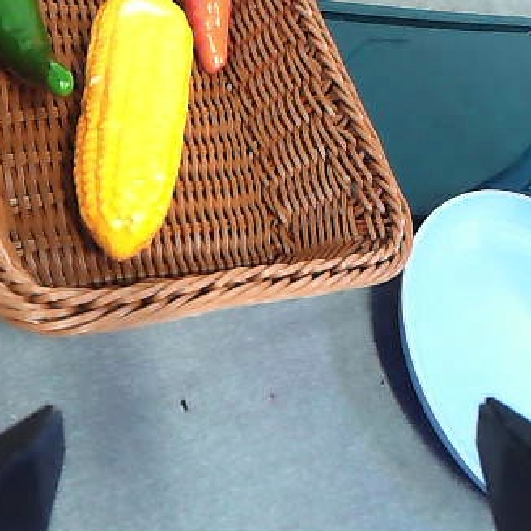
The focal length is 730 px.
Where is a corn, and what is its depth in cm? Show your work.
Location: (140, 49)
Edge pixels: (82, 116), (183, 131)
Size in pixels = √((183 - 82)² + (131 - 116)²) = 102 px
Actual size ≈ 4.2 cm
Distance = focal length × actual size / size in pixels = 730 × 4.2 / 102 = 30.1 cm
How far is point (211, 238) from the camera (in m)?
0.351
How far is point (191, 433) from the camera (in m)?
0.313
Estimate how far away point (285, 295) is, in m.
0.293
